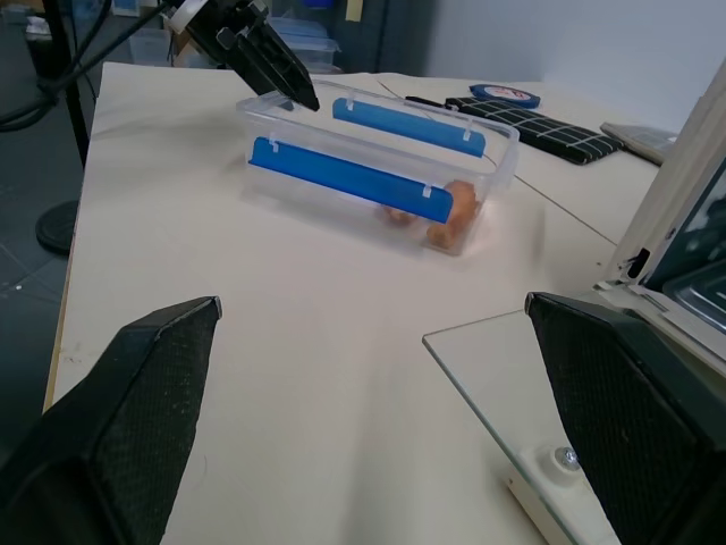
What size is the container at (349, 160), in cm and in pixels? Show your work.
Actual span ~ 18.2 cm
Edge pixels: (247, 136), (494, 195)
Apparent span = sqrt((494 - 247)**2 + (195 - 136)**2) = 254 px
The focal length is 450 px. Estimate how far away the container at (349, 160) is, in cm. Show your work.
Depth = focal length * actual span / apparent span = 450 * 18.2 / 254 = 32.2 cm
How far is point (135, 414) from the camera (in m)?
0.061
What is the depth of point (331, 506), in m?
0.168
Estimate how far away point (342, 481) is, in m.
0.177
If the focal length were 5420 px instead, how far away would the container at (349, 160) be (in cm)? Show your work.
Depth = focal length * actual span / apparent span = 5420 * 18.2 / 254 = 388.4 cm
